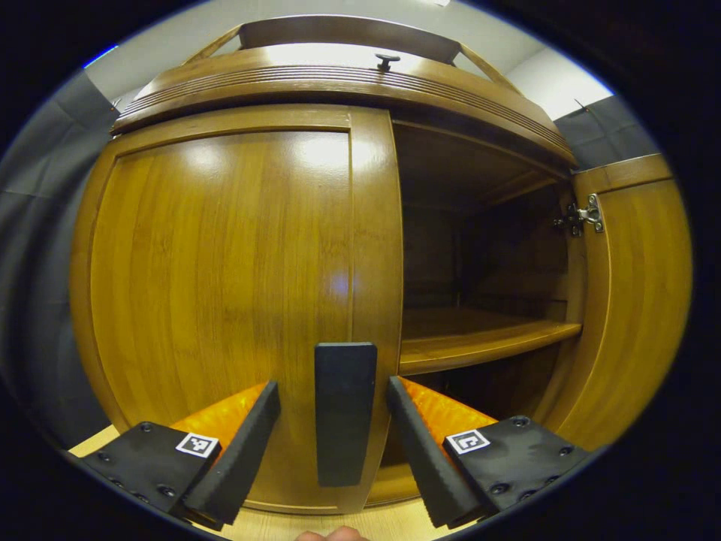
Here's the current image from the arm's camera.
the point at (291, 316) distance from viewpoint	133 millimetres
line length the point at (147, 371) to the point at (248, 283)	114 millimetres
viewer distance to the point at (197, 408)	113 millimetres
